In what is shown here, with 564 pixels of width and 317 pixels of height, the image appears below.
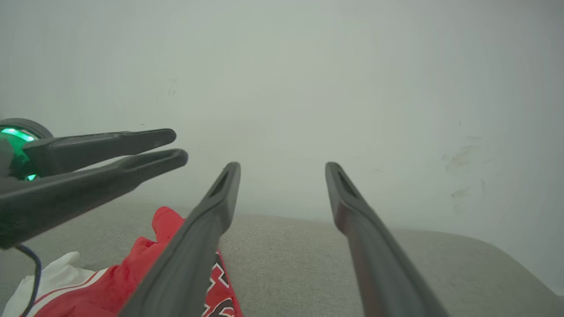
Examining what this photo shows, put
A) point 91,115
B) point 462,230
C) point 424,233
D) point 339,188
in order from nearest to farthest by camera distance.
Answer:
point 339,188
point 424,233
point 462,230
point 91,115

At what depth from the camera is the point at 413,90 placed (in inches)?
19.21

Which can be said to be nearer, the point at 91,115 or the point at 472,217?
the point at 472,217

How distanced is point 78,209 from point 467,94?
661mm

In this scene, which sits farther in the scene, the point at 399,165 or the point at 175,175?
the point at 175,175

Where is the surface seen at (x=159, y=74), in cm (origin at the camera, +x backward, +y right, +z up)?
(-57.3, -32.5, 22.1)

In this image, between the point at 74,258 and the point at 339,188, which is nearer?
the point at 339,188

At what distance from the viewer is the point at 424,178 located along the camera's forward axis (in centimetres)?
53.7

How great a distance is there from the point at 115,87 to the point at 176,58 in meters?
0.216

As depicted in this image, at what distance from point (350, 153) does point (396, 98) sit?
0.167 m

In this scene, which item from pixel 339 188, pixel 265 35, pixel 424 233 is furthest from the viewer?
pixel 265 35

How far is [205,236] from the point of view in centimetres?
7.0

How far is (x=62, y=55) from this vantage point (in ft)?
1.980

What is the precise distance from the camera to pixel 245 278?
0.290 m

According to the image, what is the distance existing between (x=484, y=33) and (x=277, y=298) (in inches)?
25.49

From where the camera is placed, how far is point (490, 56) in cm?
44.2

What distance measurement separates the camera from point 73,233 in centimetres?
37.5

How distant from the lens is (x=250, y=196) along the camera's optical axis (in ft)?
2.062

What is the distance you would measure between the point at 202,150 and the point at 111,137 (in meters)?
0.478

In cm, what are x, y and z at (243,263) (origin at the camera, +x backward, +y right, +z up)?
(-31.6, -5.4, -16.0)

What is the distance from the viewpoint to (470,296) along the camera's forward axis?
268 mm

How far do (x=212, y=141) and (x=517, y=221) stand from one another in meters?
0.842

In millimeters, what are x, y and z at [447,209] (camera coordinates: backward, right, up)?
(-548, 437, -139)
